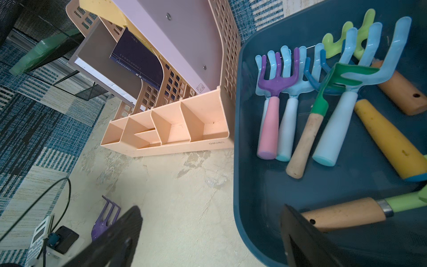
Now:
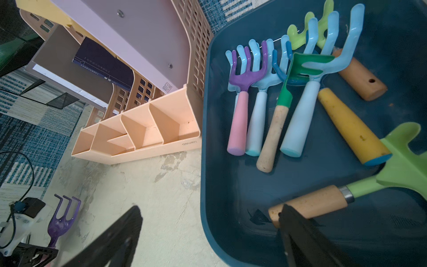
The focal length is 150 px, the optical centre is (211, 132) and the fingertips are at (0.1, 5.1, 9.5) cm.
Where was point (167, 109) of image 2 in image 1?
[196, 108]
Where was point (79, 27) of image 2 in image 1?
[132, 28]
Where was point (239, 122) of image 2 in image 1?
[270, 126]
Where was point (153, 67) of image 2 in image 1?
[190, 68]
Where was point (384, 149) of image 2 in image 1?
out of view
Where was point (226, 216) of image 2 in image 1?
[255, 217]
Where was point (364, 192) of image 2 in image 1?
[404, 208]
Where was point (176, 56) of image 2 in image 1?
[209, 58]
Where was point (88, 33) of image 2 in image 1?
[139, 34]
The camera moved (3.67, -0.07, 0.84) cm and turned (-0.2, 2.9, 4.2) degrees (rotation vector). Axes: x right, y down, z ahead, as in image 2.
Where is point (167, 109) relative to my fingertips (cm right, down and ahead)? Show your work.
Same point in image 1: (196, 108)
Lens distortion: small
With the camera's turn undone = (196, 108) rotated by (0.2, -2.9, -4.2) degrees = (187, 109)
Parallax in x = 187 - 167 = 20 px
Pixels from centre = 187 - 211 = -24 px
Depth = (focal length · move right - pixels from centre · move ahead) / parallax = (150 · 3.67 - (-24) · 0.84) / 20 = (550.5 - (-20.16)) / 20 = 570.66 / 20 = 28.5 cm
Right of the camera ≈ -8.3 cm
Down from the camera ≈ -4.1 cm
From the fingertips = (right, down, depth) - fingertips = (-8.3, -4.1, 28.5) - (0.1, 5.1, 9.5) = (-8.4, -9.2, 19.0) cm
Between the fingers? no
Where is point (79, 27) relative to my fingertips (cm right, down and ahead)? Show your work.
Same point in image 1: (132, 28)
Lens distortion: small
With the camera's turn undone = (132, 28) rotated by (0.2, -2.9, -4.2) degrees = (114, 31)
Parallax in x = 114 - 79 = 35 px
Pixels from centre = 114 - 211 = -97 px
Depth = (focal length · move right - pixels from centre · move ahead) / parallax = (150 · 3.67 - (-97) · 0.84) / 35 = (550.5 - (-81.48)) / 35 = 631.98 / 35 = 18.1 cm
Right of the camera ≈ -16.0 cm
Down from the camera ≈ -11.9 cm
From the fingertips = (right, down, depth) - fingertips = (-16.0, -11.9, 18.1) - (0.1, 5.1, 9.5) = (-16.1, -17.0, 8.6) cm
Between the fingers? no
